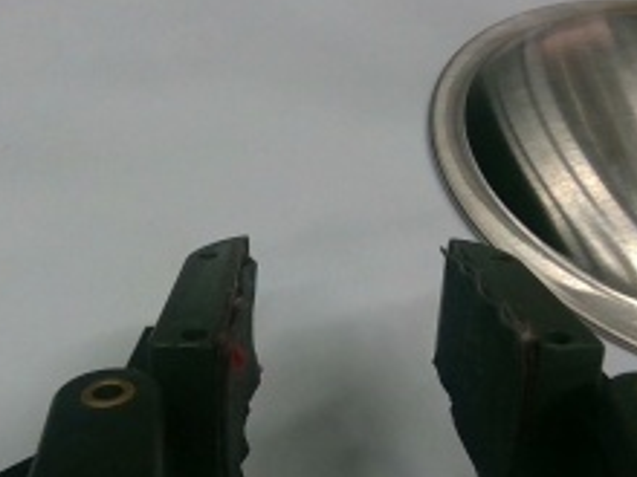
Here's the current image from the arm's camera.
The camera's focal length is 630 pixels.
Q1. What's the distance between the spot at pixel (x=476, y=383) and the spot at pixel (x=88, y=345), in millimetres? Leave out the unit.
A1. 83

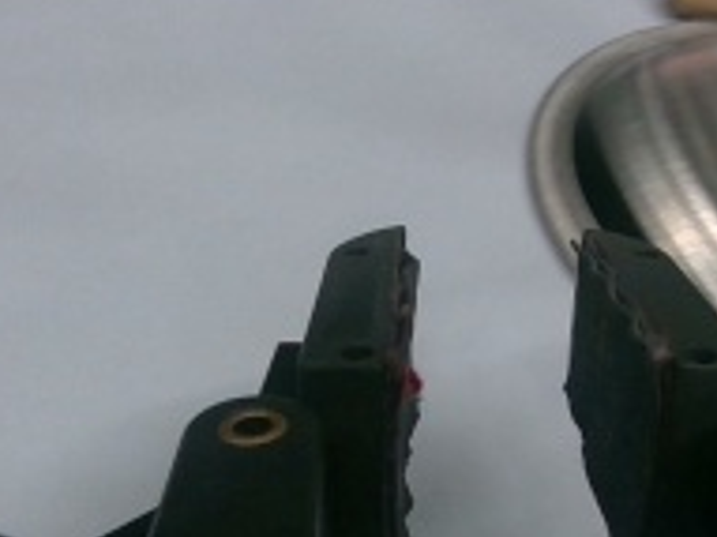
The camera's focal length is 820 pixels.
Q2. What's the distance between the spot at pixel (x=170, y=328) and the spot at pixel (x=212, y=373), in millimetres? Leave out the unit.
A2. 14

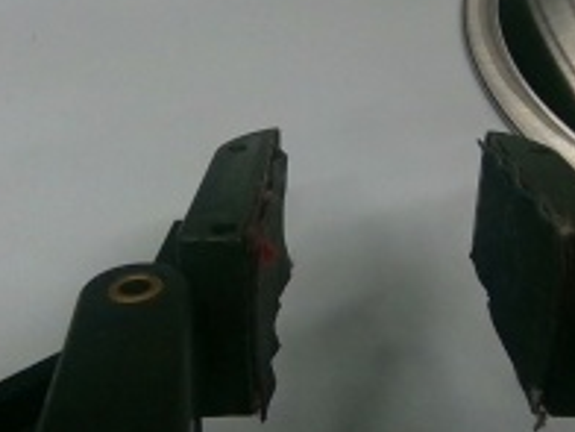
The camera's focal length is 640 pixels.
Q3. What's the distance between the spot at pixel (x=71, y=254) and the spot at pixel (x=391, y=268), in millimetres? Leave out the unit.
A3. 66

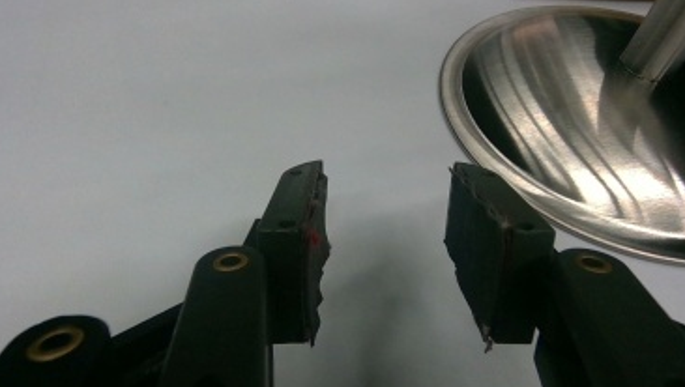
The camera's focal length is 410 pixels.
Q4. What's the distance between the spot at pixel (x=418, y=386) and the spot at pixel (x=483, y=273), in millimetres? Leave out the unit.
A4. 45

